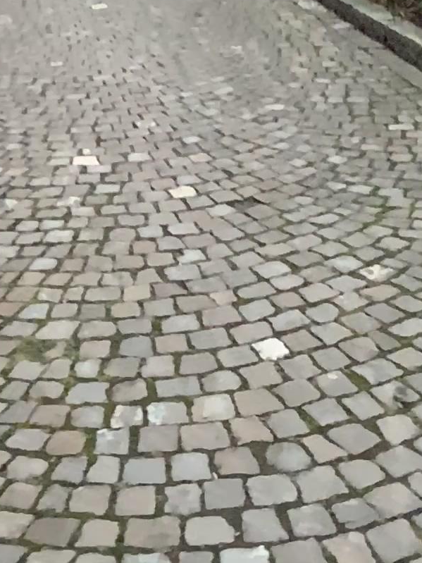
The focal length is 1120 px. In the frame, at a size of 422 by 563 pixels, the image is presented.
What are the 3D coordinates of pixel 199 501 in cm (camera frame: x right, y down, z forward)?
(-3, 45, 241)

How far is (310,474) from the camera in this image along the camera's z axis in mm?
2475

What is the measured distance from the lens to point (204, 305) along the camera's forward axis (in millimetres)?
3208

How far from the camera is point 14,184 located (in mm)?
4196

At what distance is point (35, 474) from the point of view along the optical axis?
251cm

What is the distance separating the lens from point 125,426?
105 inches

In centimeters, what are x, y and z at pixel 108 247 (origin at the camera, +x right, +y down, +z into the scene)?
(-33, -11, 362)

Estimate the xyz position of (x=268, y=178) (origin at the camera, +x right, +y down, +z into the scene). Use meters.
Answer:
(0.21, -0.37, 4.09)

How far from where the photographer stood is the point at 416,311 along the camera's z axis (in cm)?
312

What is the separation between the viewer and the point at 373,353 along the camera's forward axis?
9.58ft

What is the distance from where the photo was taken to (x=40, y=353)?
119 inches

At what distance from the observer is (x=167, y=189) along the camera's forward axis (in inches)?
159
